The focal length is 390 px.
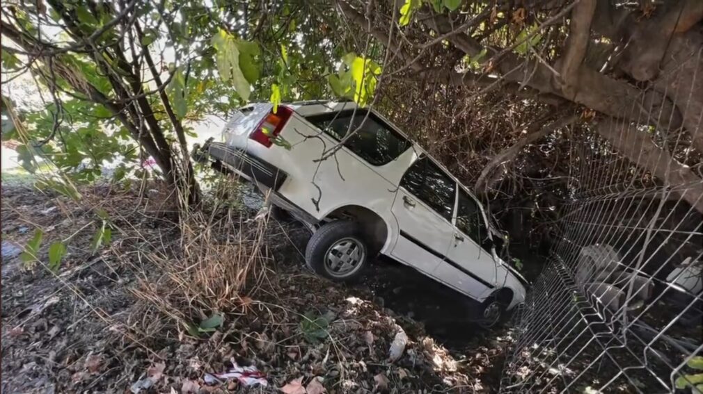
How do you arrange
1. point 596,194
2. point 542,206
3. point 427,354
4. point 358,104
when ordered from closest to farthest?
1. point 358,104
2. point 427,354
3. point 596,194
4. point 542,206

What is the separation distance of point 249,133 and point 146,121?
1066mm

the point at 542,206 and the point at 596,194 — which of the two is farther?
the point at 542,206

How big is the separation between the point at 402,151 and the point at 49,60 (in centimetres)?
285

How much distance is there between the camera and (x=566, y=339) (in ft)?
10.0

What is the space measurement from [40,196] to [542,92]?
5100mm

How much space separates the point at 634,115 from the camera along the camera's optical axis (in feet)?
9.17

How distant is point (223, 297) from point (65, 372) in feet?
3.08

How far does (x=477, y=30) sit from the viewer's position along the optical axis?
2.98 meters

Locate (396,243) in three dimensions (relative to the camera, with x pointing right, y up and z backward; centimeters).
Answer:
(45, -47, -387)

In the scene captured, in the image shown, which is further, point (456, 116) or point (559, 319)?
point (456, 116)

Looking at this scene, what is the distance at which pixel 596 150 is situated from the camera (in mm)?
3764

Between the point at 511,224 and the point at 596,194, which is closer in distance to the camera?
the point at 596,194

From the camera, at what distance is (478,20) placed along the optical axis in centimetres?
236

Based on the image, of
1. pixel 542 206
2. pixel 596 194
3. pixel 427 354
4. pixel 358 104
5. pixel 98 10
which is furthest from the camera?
pixel 542 206

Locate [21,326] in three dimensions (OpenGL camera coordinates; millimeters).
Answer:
(-2162, -848, -2525)

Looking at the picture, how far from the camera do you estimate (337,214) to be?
386cm

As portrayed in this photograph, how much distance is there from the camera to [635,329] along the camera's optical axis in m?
2.12

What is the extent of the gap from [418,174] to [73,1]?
3.12 metres

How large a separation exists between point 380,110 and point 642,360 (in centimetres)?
358

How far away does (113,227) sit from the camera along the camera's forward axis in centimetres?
300

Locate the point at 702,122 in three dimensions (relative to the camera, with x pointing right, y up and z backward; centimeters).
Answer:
(217, 46, -239)

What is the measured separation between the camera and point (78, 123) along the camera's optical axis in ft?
10.8
